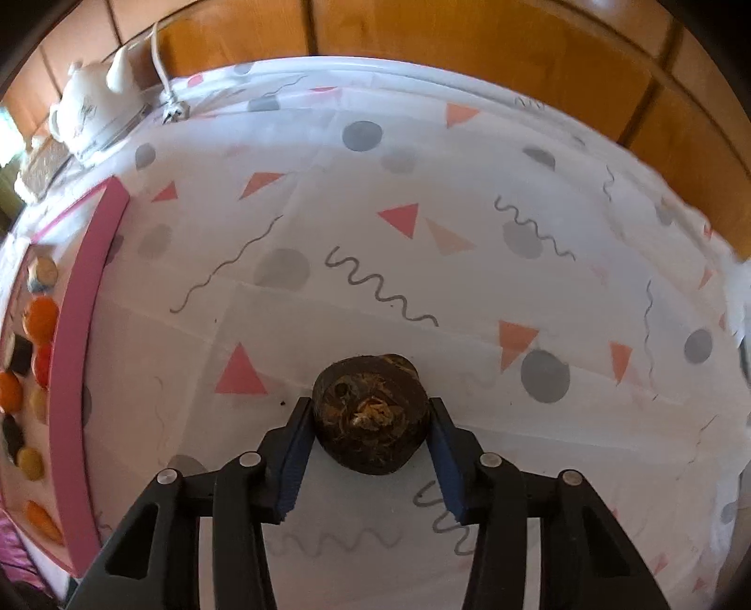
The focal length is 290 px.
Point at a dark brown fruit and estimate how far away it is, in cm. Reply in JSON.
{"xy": [371, 411], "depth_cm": 9.6}
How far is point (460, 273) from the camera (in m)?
0.148
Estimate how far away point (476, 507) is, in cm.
6.0
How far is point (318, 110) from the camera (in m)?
0.178
